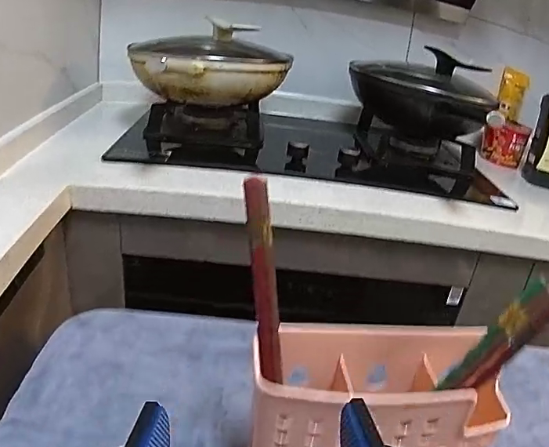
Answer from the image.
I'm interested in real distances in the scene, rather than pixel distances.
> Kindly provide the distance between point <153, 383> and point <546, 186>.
100.6 centimetres.
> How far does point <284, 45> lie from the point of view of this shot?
117.4 centimetres.
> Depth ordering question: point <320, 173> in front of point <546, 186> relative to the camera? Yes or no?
Yes.
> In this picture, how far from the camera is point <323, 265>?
76.9 centimetres.
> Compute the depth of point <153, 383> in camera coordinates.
43.8 centimetres.
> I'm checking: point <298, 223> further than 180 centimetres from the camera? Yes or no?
No.
